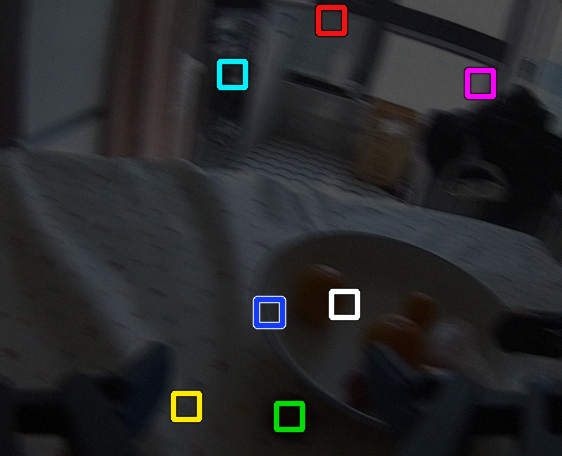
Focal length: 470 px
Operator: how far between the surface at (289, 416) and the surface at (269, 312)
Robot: around 74mm
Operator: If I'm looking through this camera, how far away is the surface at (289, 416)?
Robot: around 242mm
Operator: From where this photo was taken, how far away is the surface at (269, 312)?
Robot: around 295mm
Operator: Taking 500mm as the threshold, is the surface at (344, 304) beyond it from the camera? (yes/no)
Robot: no
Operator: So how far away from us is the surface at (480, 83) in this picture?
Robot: around 2592mm
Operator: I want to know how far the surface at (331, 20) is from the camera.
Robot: around 2671mm
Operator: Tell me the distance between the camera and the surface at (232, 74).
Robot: around 1841mm
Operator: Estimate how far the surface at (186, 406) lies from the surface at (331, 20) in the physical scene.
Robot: around 2821mm
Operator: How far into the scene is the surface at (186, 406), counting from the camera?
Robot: around 250mm
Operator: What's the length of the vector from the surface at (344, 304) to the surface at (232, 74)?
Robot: around 1661mm
